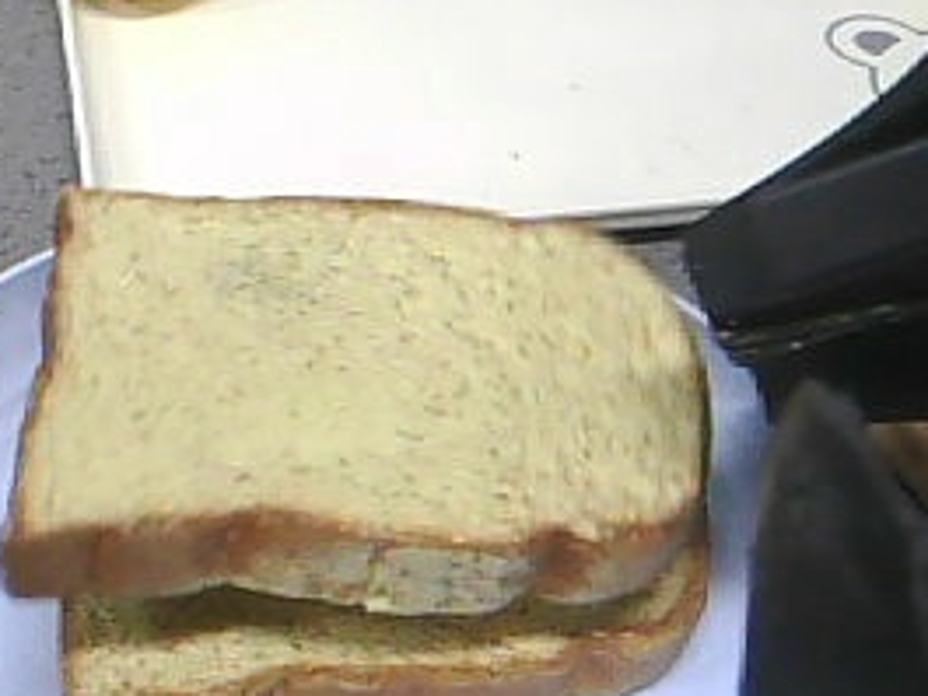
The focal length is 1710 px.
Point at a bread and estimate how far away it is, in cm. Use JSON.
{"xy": [414, 410], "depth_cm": 34.5}
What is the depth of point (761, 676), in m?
0.109
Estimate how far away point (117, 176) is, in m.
0.497
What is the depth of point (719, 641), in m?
0.371
